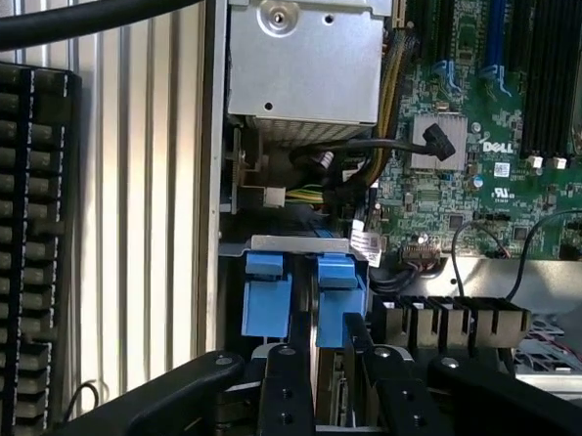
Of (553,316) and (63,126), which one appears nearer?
(63,126)

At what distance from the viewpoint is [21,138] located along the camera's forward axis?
283 mm

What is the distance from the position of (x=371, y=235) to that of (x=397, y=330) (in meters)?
0.065

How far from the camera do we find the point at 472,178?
0.315m

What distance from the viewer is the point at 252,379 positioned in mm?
102

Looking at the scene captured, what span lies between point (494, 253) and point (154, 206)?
0.949 ft

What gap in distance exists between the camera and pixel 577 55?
307 millimetres

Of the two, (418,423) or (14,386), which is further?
(14,386)

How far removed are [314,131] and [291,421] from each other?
14.4 cm

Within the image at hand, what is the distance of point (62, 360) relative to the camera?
327 mm

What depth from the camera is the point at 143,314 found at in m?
0.338

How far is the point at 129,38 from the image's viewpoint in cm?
31.1

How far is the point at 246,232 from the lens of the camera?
7.47 inches

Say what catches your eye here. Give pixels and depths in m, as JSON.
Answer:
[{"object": "disk", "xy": [337, 282], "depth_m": 0.170}, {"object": "black keyboard", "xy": [23, 253], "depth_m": 0.290}]

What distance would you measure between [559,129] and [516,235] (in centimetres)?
9.4

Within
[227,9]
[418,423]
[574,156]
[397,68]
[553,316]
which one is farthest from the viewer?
[553,316]

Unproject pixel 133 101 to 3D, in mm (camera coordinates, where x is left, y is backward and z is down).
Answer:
(129, -317, -96)

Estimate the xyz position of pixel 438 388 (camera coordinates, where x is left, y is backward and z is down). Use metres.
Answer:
(-0.039, -0.101, 0.046)
